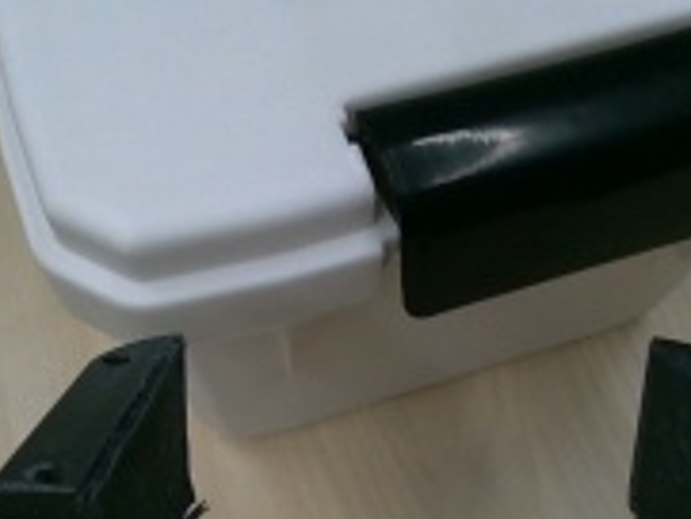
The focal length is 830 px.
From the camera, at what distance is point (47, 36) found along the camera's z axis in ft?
0.478

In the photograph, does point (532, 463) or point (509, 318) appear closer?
point (509, 318)

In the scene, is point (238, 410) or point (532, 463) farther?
point (532, 463)

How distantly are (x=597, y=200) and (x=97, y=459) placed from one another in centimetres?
9.9

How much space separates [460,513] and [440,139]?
154 mm

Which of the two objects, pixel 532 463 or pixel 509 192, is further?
pixel 532 463

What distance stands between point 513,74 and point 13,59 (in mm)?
85

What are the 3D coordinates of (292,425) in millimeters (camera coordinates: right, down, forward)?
(-17, 53, 259)

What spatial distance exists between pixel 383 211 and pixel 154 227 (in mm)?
37

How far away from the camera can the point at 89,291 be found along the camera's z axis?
13.7cm

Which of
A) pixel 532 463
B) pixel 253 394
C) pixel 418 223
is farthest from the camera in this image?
pixel 532 463

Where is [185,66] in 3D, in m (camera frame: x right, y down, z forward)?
(-0.027, -0.032, 0.143)

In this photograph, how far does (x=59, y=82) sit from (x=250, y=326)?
5.2 cm

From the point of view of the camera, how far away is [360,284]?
0.145 meters

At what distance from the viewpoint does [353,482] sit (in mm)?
256

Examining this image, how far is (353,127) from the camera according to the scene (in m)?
0.140

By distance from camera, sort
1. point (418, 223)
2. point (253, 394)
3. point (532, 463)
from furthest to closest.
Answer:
point (532, 463), point (253, 394), point (418, 223)

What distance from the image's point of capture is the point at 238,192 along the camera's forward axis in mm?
133

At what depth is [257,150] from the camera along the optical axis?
0.447ft

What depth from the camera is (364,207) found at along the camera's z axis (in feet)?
0.444

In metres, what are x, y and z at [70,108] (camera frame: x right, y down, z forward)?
(-0.046, -0.025, 0.139)

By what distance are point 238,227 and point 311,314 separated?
0.078 feet

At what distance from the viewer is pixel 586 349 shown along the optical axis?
0.278 metres
